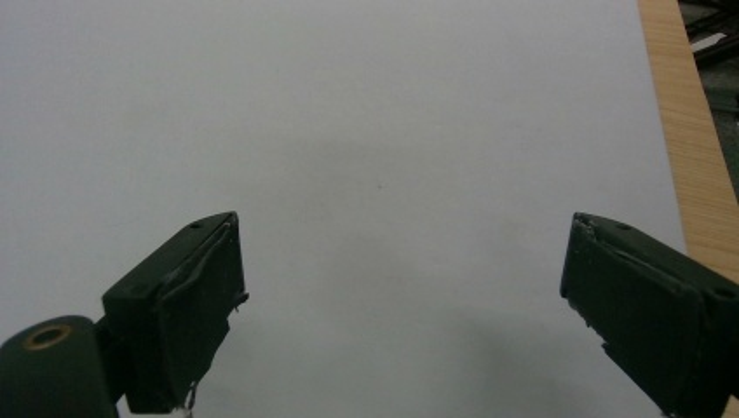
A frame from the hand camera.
- the surface at (x=513, y=323) depth value (cm): 12.7
- the surface at (x=18, y=235) depth value (cm): 14.1
- the surface at (x=119, y=258) depth value (cm): 13.7
- the surface at (x=147, y=182) depth value (cm): 15.5
- the surface at (x=445, y=229) depth value (cm): 14.6
- the surface at (x=258, y=222) depth value (cm): 14.6
- d(the surface at (x=18, y=235), the surface at (x=119, y=258)) (cm): 4.2
